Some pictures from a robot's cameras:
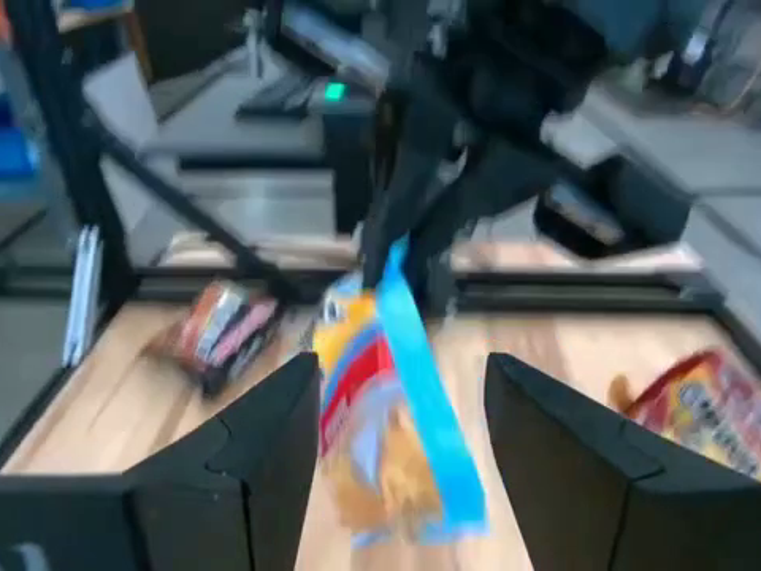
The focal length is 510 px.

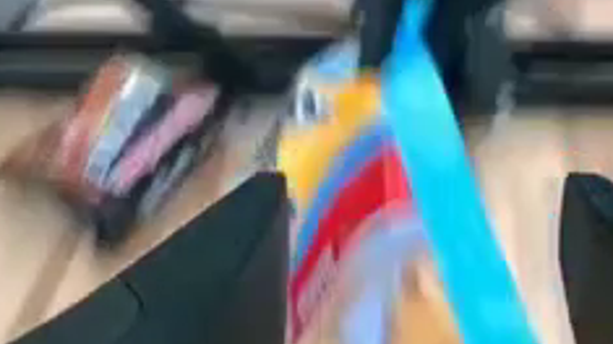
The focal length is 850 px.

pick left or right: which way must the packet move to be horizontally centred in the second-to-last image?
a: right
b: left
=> a
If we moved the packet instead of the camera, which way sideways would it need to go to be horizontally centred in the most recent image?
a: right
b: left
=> a
